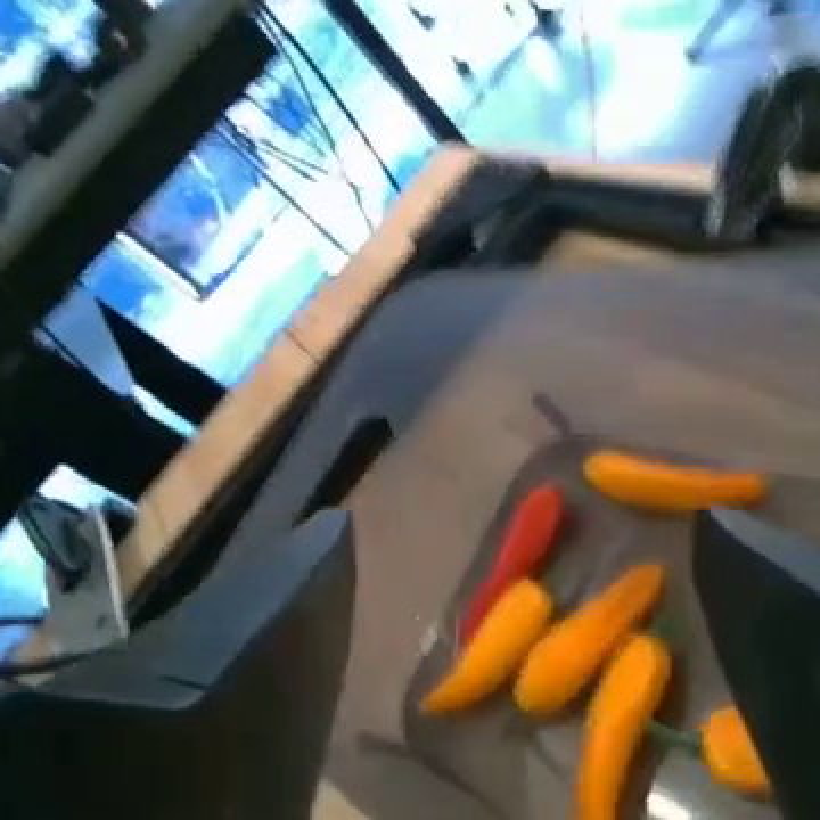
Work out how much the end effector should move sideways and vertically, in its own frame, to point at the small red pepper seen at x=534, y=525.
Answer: 0.4 inches to the right, 2.7 inches down
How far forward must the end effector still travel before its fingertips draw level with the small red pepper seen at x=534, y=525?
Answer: approximately 4.9 inches
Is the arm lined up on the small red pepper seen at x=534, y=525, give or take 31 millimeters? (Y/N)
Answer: N
